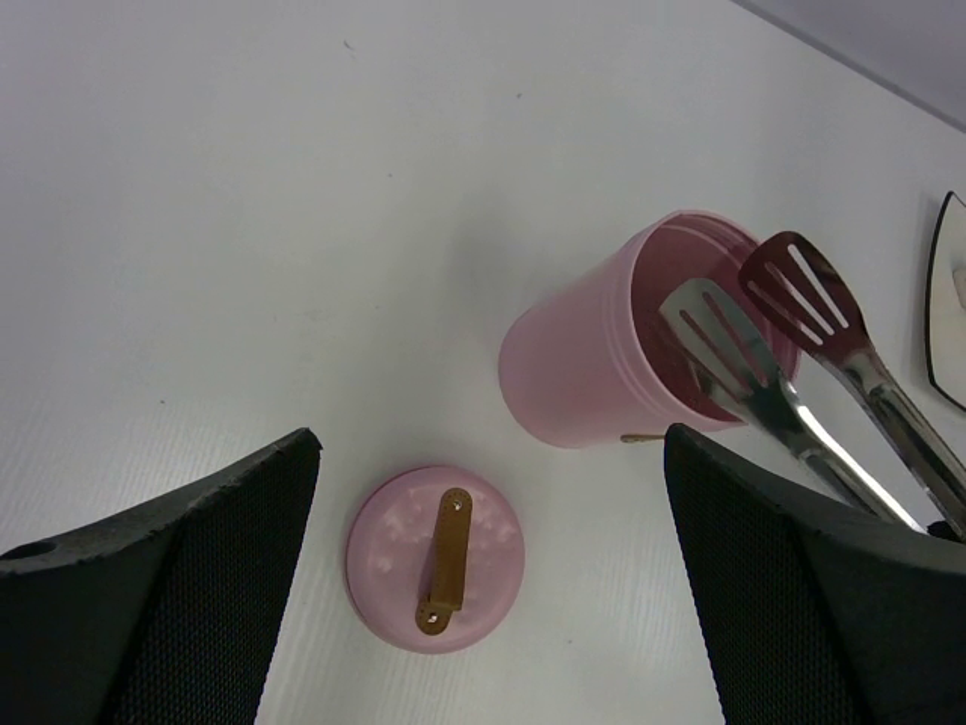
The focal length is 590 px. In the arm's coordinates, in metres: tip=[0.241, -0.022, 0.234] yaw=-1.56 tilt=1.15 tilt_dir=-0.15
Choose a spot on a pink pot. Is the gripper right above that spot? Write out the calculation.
Pink pot: at (592, 376)
Where the gripper would land: (362, 482)
Gap right in the image ≈ 0.095 m
Gap up in the image ≈ 0.048 m
Image right, in the arm's axes = (cos(yaw), sin(yaw)) = (cos(-1.56), sin(-1.56)) = (0.011, -1.000)
Image up, in the arm's axes = (-sin(yaw), cos(yaw)) = (1.000, 0.011)
Move = gap right × image right + gap up × image up = 0.095 × (0.011, -1.000) + 0.048 × (1.000, 0.011) = (0.049, -0.094) m
New position = tip + move = (0.241, -0.022) + (0.049, -0.094) = (0.290, -0.116) m
Distance to move = √(0.049² + (-0.094)²) = 0.106 m
Lined up (within 0.02 m)? 0.106 ≥ 0.02, so no
